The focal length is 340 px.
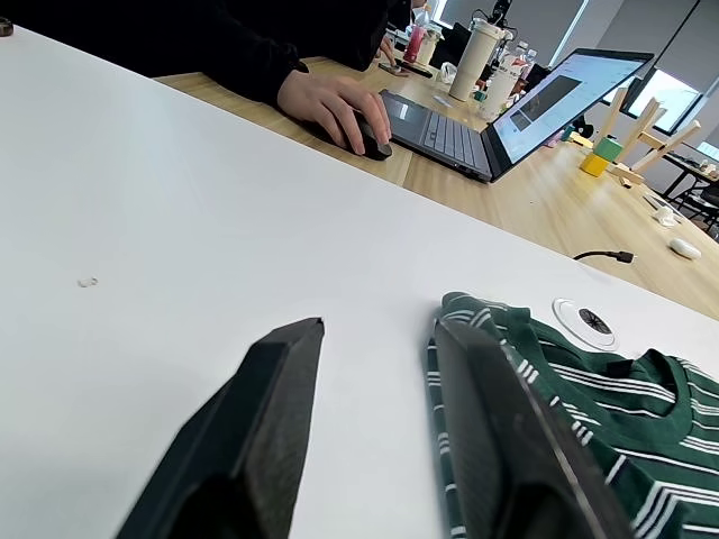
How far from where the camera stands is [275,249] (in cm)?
22.6

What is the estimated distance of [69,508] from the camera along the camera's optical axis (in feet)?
0.339

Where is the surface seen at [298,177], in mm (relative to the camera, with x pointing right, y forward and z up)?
(-63, 310, 106)

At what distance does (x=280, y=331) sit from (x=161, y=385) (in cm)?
9.1

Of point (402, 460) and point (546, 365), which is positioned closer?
point (402, 460)

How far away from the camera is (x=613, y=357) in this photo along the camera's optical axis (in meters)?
0.259

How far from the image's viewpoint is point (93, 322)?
0.488 feet

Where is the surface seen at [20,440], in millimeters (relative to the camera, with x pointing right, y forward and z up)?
(-115, 110, -48)

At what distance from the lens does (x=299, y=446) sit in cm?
7.5

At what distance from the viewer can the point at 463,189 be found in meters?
0.477

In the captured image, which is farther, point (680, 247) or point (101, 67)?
point (680, 247)

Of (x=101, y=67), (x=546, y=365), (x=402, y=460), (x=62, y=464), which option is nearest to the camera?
(x=62, y=464)

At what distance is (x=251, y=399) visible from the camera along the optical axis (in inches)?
2.42

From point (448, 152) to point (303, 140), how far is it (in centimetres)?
24.2

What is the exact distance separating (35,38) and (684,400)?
664 millimetres

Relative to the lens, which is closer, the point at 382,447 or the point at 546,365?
the point at 382,447

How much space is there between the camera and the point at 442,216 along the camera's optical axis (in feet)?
1.168

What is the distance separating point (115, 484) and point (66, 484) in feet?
0.045

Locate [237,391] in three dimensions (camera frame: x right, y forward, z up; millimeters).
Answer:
(-24, 63, -18)

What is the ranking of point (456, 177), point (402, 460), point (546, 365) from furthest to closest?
1. point (456, 177)
2. point (546, 365)
3. point (402, 460)

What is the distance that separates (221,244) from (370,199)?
0.161 metres

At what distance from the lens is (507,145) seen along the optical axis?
0.578m

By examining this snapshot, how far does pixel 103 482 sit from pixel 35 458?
23mm
